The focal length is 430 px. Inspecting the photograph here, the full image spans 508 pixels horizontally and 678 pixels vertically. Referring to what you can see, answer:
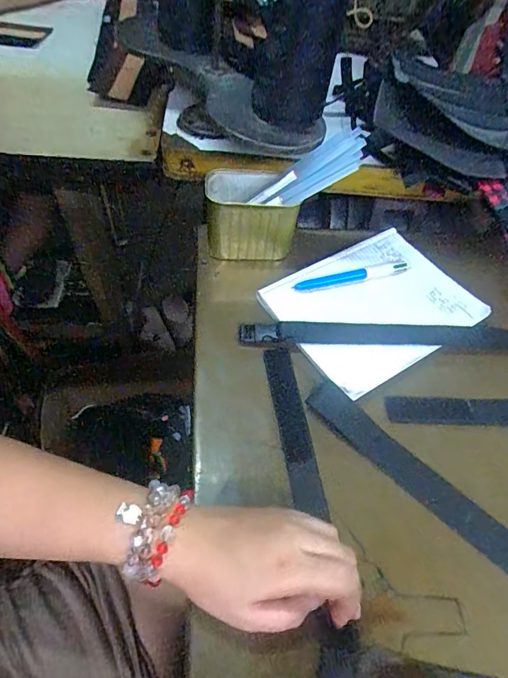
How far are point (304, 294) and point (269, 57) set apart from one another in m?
0.255

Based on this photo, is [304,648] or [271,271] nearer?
[304,648]

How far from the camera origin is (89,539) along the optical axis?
273 mm

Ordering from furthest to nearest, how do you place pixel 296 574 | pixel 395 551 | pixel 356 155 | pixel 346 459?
pixel 356 155 → pixel 346 459 → pixel 395 551 → pixel 296 574

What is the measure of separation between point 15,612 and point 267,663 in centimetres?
23.2

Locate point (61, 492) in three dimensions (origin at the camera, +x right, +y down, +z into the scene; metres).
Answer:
(-0.128, 0.102, 0.283)

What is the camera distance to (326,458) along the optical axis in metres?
0.359

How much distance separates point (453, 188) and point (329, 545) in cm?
42.1

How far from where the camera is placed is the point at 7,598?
1.207 ft

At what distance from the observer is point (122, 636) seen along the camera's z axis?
1.288 ft

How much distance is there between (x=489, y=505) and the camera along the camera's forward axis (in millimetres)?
350

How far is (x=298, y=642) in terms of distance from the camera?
0.285 m

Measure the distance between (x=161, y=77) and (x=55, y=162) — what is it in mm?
157

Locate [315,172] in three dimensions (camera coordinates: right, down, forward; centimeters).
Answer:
(5.8, -15.6, 40.0)

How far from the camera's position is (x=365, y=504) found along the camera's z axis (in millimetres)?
340

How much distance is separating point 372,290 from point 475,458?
18.7 centimetres

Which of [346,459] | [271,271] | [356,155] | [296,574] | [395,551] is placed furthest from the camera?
[271,271]

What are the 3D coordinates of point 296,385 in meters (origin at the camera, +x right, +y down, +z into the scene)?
(0.040, 0.043, 0.394)

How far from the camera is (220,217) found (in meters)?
0.425

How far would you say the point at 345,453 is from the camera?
0.362 meters

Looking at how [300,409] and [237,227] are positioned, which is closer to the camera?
[300,409]

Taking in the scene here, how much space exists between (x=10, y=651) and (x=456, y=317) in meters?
0.505

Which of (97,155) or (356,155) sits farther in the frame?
(97,155)
